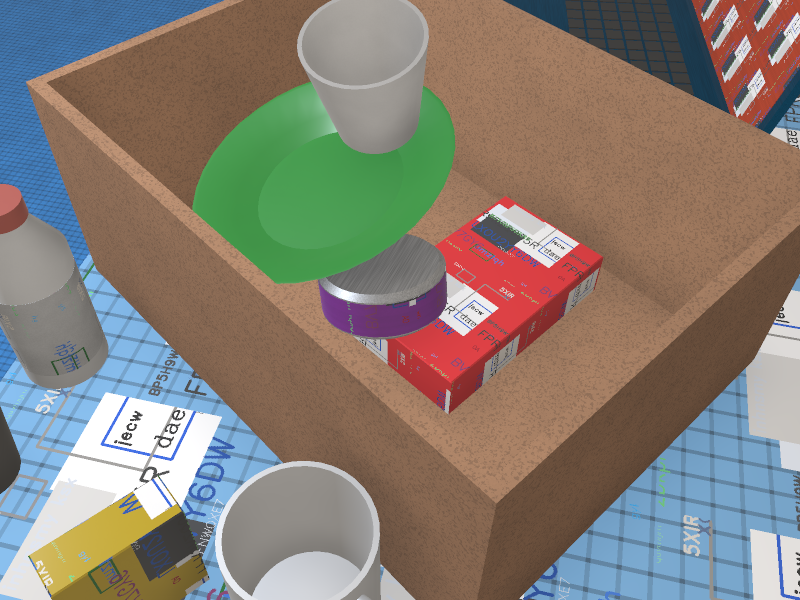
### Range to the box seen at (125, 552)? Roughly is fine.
about 41 cm

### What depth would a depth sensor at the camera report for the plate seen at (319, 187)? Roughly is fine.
about 59 cm

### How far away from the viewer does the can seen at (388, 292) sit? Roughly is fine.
about 52 cm

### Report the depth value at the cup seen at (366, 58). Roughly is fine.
about 57 cm

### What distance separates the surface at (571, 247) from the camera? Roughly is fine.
about 62 cm

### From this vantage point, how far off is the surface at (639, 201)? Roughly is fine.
about 59 cm

